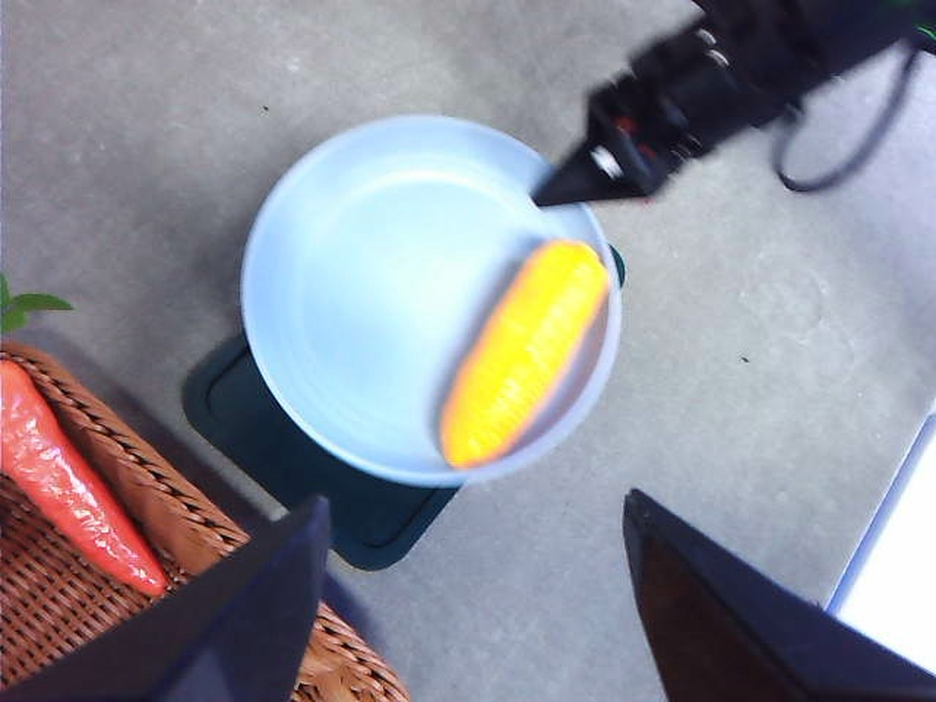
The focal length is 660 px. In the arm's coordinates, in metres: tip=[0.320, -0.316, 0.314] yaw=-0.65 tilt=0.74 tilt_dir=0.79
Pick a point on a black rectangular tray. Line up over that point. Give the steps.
Black rectangular tray: at (249, 424)
Going straight down, the gripper lands at: (429, 580)
Error right in the picture: about -0.109 m
Error up in the picture: about 0.088 m
Picture right, in the arm's axes = (cos(yaw), sin(yaw)) = (cos(-0.65), sin(-0.65)) = (0.796, -0.605)
Picture up, in the arm's axes = (-sin(yaw), cos(yaw)) = (0.605, 0.796)
Move = error right * picture right + error up * picture up = -0.109 * (0.796, -0.605) + 0.088 * (0.605, 0.796) = (-0.034, 0.136) m
Goal = tip + move = (0.320, -0.316) + (-0.034, 0.136) = (0.286, -0.180) m
Distance to move = sqrt((-0.034)^2 + 0.136^2) = 0.140 m
Lined up already (within 0.02 m)? 0.140 >= 0.02, so no
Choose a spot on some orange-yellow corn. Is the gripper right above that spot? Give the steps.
Orange-yellow corn: at (527, 351)
Going straight down, the gripper lands at: (429, 580)
Error right in the picture: about 0.049 m
Error up in the picture: about 0.117 m
Picture right, in the arm's axes = (cos(yaw), sin(yaw)) = (cos(-0.65), sin(-0.65)) = (0.796, -0.605)
Picture up, in the arm's axes = (-sin(yaw), cos(yaw)) = (0.605, 0.796)
Move = error right * picture right + error up * picture up = 0.049 * (0.796, -0.605) + 0.117 * (0.605, 0.796) = (0.110, 0.063) m
Goal = tip + move = (0.320, -0.316) + (0.110, 0.063) = (0.430, -0.253) m
Distance to move = sqrt(0.110^2 + 0.063^2) = 0.127 m
Lined up (within 0.02 m)? 0.127 >= 0.02, so no
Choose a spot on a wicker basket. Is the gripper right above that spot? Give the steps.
Wicker basket: at (88, 585)
Going straight down, the gripper lands at: (429, 580)
Error right in the picture: about -0.182 m
Error up in the picture: about -0.003 m
Picture right, in the arm's axes = (cos(yaw), sin(yaw)) = (cos(-0.65), sin(-0.65)) = (0.796, -0.605)
Picture up, in the arm's axes = (-sin(yaw), cos(yaw)) = (0.605, 0.796)
Move = error right * picture right + error up * picture up = -0.182 * (0.796, -0.605) + (-0.003) * (0.605, 0.796) = (-0.147, 0.108) m
Goal = tip + move = (0.320, -0.316) + (-0.147, 0.108) = (0.173, -0.208) m
Distance to move = sqrt((-0.147)^2 + 0.108^2) = 0.182 m
Lined up (within 0.02 m)? 0.182 >= 0.02, so no
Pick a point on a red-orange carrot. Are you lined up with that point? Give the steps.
Red-orange carrot: at (66, 483)
Going straight down, the gripper lands at: (429, 580)
Error right in the picture: about -0.181 m
Error up in the picture: about 0.043 m
Picture right, in the arm's axes = (cos(yaw), sin(yaw)) = (cos(-0.65), sin(-0.65)) = (0.796, -0.605)
Picture up, in the arm's axes = (-sin(yaw), cos(yaw)) = (0.605, 0.796)
Move = error right * picture right + error up * picture up = -0.181 * (0.796, -0.605) + 0.043 * (0.605, 0.796) = (-0.118, 0.144) m
Goal = tip + move = (0.320, -0.316) + (-0.118, 0.144) = (0.202, -0.172) m
Distance to move = sqrt((-0.118)^2 + 0.144^2) = 0.186 m
Lined up (within 0.02 m)? 0.186 >= 0.02, so no
